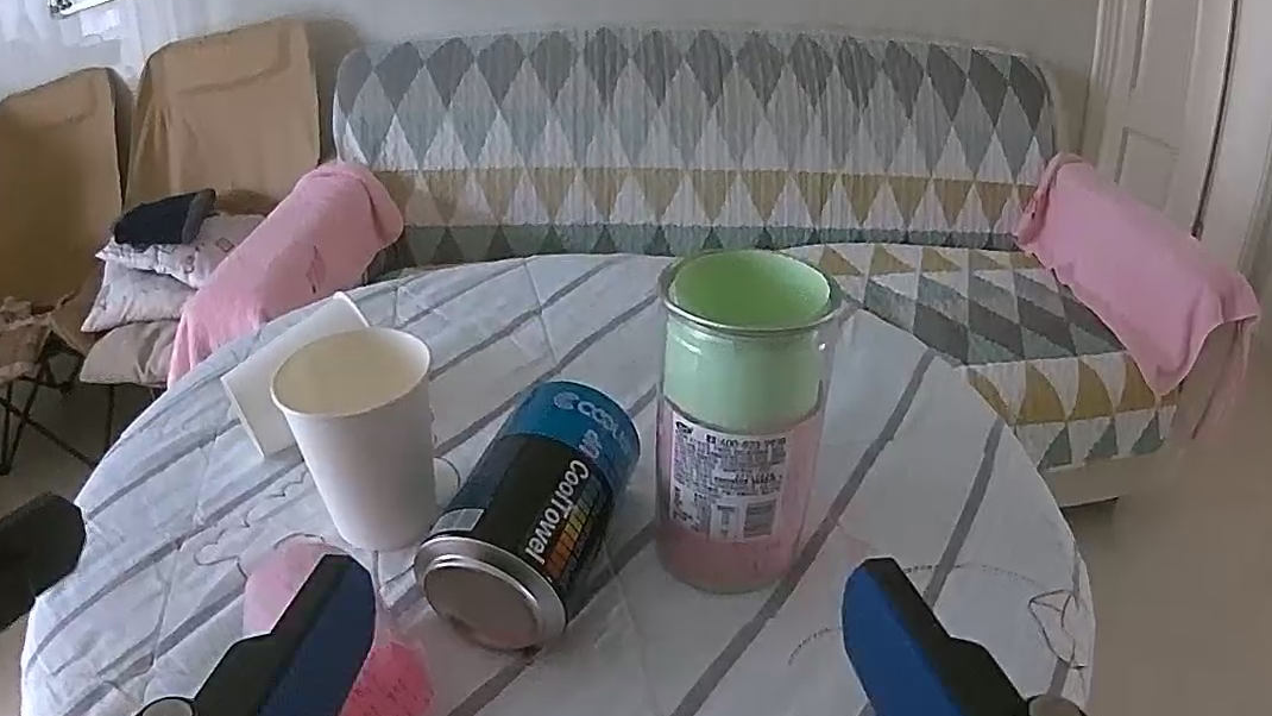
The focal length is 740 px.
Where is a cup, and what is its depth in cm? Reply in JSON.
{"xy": [357, 435], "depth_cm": 28.4}
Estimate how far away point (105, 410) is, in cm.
159.5
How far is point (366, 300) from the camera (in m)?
0.54
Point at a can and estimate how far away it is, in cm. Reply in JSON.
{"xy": [502, 564], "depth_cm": 25.5}
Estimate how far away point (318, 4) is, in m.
1.38
